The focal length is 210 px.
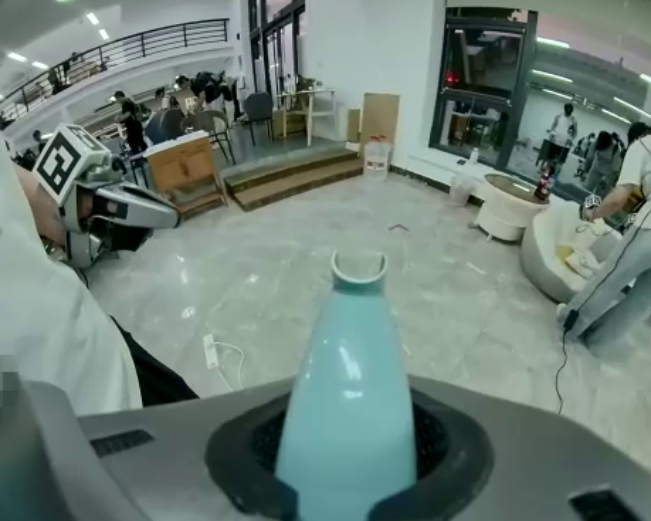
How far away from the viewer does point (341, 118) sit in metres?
2.869

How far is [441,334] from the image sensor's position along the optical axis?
94.7 centimetres

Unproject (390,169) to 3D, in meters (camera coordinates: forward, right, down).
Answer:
(2.680, 0.853, -1.233)

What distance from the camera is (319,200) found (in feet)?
6.920

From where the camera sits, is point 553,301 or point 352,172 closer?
point 553,301

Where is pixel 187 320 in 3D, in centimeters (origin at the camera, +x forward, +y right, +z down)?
(115.7, -81.2, 34.0)

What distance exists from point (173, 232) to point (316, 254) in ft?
4.961

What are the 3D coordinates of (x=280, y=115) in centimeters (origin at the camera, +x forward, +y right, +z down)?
(319.1, -80.3, -237.0)

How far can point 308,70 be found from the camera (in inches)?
121.04

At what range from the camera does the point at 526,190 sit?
1258 millimetres

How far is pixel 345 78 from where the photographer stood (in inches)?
101.12

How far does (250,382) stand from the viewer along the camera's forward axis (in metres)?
0.875

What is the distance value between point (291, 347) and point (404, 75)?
2846mm

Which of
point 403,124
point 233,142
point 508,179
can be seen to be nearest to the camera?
point 508,179

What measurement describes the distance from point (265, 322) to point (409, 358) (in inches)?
29.16

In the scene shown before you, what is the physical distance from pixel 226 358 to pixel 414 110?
2834 millimetres

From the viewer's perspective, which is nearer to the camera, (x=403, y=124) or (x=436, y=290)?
(x=436, y=290)

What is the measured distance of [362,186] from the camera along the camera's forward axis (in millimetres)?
2337

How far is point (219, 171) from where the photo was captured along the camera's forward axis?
2.290m

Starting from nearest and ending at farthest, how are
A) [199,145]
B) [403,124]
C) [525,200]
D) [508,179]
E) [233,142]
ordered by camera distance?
[525,200]
[508,179]
[199,145]
[403,124]
[233,142]

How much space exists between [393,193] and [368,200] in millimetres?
345

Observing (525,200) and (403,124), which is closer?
(525,200)

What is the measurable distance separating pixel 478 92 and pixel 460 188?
1.102 metres
